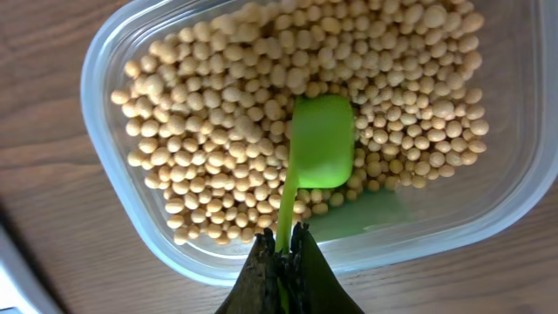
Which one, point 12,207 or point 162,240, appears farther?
point 12,207

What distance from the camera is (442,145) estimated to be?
0.121 meters

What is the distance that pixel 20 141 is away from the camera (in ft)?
0.614

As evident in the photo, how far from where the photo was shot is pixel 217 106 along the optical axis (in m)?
0.115

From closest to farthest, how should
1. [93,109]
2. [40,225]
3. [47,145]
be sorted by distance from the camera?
1. [93,109]
2. [47,145]
3. [40,225]

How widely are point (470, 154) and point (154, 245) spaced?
0.445ft

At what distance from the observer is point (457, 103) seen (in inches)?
4.50

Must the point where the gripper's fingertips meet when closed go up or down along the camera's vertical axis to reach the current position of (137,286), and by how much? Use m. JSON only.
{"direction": "down", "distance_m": 0.068}

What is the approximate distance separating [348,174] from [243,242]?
0.055 meters

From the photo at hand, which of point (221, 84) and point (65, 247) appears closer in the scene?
point (221, 84)

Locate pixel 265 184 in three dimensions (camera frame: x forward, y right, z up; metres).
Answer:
(0.127, -0.005, -0.013)

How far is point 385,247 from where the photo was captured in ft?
0.373

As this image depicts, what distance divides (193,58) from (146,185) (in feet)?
0.178

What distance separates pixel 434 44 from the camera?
0.107 m

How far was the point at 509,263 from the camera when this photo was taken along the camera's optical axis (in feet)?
0.628

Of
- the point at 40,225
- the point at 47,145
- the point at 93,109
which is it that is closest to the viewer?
the point at 93,109

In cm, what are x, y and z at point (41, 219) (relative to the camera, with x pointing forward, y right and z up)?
(20.6, -17.3, -4.7)

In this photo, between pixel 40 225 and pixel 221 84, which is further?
pixel 40 225

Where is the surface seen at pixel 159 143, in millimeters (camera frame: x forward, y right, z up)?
(116, -48, 5)

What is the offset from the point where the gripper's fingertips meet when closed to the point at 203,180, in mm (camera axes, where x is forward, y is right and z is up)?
(27, -31, 24)

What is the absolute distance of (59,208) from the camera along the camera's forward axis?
0.202 m

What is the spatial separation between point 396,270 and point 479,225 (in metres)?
0.110

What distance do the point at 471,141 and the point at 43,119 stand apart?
9.47 inches

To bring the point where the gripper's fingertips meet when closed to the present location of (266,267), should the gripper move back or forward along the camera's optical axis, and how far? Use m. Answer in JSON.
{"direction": "back", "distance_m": 0.020}

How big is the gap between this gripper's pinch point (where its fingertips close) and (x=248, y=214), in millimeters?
37

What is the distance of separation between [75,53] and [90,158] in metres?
0.066

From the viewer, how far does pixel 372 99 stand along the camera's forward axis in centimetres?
11.8
